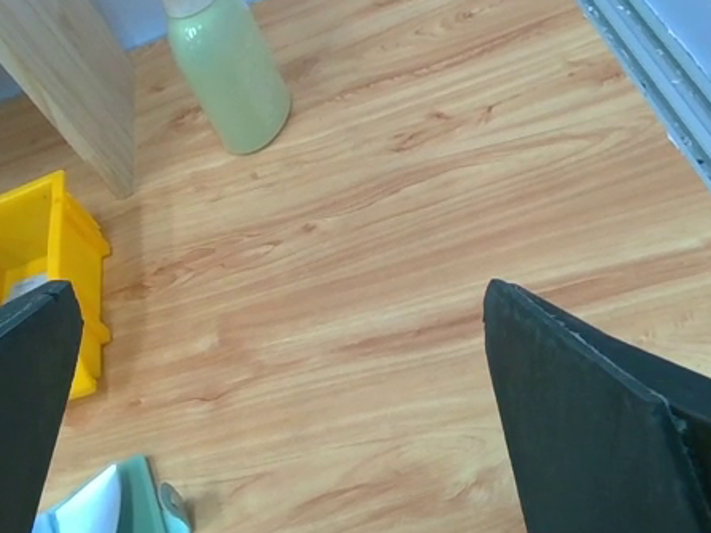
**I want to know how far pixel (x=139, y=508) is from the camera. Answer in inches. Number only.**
17.1

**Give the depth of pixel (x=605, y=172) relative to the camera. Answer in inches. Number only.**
19.2

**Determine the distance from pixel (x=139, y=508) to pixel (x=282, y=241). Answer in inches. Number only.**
8.5

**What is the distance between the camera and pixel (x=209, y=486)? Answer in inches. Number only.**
17.1

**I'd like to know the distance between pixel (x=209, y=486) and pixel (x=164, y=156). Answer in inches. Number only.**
12.6

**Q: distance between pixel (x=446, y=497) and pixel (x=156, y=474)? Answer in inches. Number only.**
7.4

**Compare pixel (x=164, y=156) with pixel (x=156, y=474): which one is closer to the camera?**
pixel (x=156, y=474)

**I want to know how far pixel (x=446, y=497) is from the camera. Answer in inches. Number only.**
15.6

